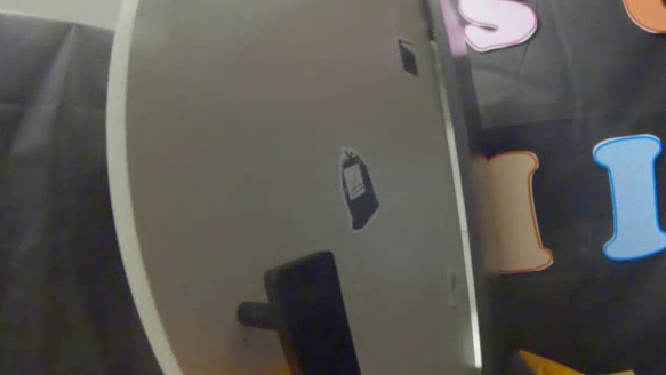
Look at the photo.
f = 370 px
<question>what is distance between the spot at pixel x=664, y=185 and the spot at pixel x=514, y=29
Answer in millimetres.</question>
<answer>The distance is about 536 mm.</answer>
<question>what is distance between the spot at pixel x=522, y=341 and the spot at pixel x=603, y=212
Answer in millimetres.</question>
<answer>The distance is about 414 mm.</answer>
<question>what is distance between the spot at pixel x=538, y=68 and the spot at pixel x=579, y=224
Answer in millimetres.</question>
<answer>The distance is about 417 mm.</answer>
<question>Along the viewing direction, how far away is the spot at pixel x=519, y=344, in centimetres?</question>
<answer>75.9 cm, roughly.</answer>
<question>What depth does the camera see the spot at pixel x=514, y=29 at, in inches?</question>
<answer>The spot at pixel x=514, y=29 sits about 28.6 in away.</answer>
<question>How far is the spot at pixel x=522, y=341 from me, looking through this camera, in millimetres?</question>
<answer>754 mm from the camera.</answer>
